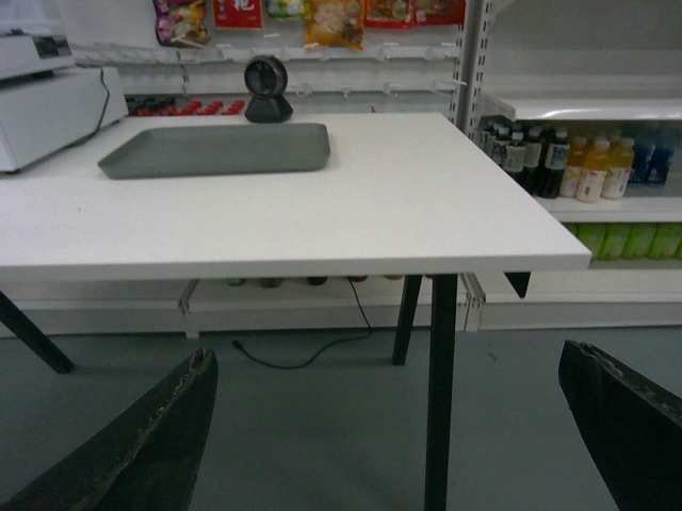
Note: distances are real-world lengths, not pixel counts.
Between the spot at pixel (x=585, y=422) and the spot at pixel (x=146, y=412), the distance is 0.089 m.
Between the spot at pixel (x=176, y=33) and the spot at pixel (x=529, y=238), the distance is 1.256 m.
Between the spot at pixel (x=143, y=478) and the spot at pixel (x=141, y=167), the distance is 0.662 m.
